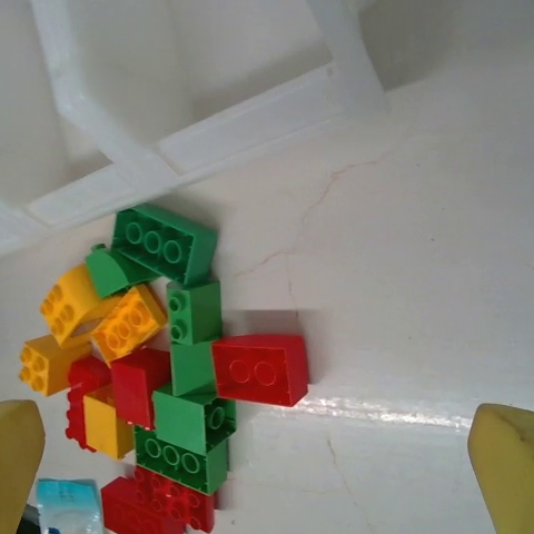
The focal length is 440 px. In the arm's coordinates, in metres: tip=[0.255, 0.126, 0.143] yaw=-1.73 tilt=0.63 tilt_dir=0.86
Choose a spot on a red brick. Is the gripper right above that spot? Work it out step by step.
Red brick: pixel (260, 369)
Where the gripper would land: (403, 303)
Error right in the image ≈ -0.065 m
Error up in the image ≈ -0.040 m
Image right, in the arm's axes = (cos(yaw), sin(yaw)) = (cos(-1.73), sin(-1.73)) = (-0.159, -0.987)
Image up, in the arm's axes = (-sin(yaw), cos(yaw)) = (0.987, -0.159)
Move = error right × image right + error up × image up = -0.065 × (-0.159, -0.987) + (-0.040) × (0.987, -0.159) = (-0.029, 0.071) m
Target = tip + move = (0.255, 0.126) + (-0.029, 0.071) = (0.226, 0.197) m
Length of the move = √((-0.029)² + 0.071²) = 0.077 m
Lined up (within 0.02 m)? 0.077 ≥ 0.02, so no
